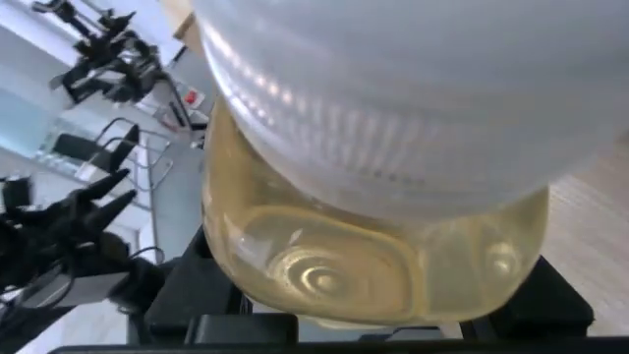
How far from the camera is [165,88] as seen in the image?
184.7 centimetres

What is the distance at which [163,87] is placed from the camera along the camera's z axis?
184.0 centimetres

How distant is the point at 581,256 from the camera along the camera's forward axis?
12.25 inches

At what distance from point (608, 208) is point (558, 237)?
0.05 m

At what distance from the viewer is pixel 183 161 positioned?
2.84 meters

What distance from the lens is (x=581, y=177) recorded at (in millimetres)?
343

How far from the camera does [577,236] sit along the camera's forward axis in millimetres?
320

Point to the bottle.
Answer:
(393, 197)

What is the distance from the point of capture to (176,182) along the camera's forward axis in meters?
2.73

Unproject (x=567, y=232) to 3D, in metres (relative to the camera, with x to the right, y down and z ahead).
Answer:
(0.259, 0.059, 0.327)

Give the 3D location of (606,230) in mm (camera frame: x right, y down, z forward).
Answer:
(282, 54, 309)

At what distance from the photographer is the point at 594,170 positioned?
1.114 feet
